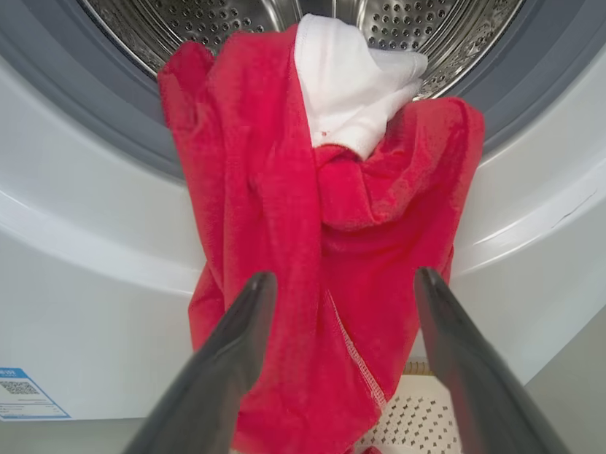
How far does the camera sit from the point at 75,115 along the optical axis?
0.21 meters

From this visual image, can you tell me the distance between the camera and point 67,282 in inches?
10.24

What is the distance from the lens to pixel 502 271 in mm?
263

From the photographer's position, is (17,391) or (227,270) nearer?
(227,270)

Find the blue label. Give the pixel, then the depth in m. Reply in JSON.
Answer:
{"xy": [3, 392], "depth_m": 0.357}

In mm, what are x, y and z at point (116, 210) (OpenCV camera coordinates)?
(-116, -10, 243)

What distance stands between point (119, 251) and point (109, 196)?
4.0 cm

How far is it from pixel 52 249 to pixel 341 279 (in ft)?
0.60

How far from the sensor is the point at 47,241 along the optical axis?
0.786 ft

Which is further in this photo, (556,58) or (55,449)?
(55,449)

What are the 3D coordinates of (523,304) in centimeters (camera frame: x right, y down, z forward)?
(20.0, 7.1, 29.4)

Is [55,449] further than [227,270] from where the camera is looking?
Yes

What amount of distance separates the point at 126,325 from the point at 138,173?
0.13 metres

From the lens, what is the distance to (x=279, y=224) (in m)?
0.21

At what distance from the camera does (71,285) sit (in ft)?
0.86

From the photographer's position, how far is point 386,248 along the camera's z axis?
0.23m

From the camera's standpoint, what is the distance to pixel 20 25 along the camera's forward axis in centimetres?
18.3

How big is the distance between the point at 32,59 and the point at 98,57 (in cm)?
2.8

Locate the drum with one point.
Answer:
(459, 6)
